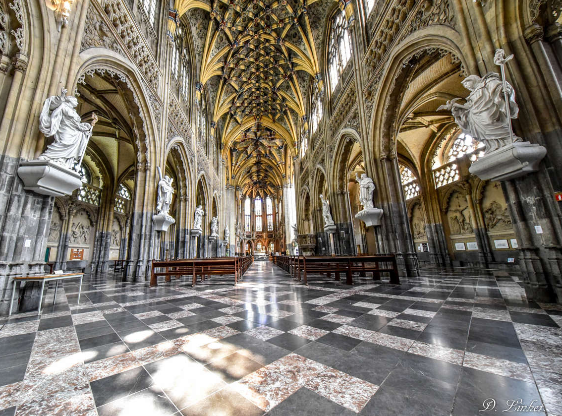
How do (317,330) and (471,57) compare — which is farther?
(471,57)

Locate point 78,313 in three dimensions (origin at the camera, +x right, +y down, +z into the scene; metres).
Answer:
(-3.02, 1.57, 3.26)

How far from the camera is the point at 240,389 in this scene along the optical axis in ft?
4.44

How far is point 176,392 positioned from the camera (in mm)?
1327

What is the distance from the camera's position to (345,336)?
2.15 m

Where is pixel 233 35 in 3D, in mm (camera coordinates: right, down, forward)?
(-3092, -11120, 14255)

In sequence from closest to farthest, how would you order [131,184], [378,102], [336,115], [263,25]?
[378,102], [336,115], [263,25], [131,184]

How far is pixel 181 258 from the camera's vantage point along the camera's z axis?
11636mm

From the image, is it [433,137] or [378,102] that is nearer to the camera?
[378,102]

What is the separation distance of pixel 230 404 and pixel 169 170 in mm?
17322

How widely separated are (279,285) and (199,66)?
14.7 meters

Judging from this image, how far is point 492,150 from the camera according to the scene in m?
3.70

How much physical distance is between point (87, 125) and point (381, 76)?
8.28 metres

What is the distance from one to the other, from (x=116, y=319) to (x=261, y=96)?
70.3 ft

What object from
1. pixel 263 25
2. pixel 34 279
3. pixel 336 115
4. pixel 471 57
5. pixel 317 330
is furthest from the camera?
pixel 263 25

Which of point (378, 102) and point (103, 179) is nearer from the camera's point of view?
point (378, 102)

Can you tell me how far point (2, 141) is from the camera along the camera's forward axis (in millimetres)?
3537

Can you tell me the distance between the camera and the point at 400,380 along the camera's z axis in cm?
141

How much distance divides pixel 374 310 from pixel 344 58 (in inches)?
477

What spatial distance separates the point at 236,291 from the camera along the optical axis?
498 centimetres

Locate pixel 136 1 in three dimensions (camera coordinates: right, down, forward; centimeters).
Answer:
(-488, -697, 745)

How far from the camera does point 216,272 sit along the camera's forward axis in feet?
20.0

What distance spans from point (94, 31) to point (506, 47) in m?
8.90
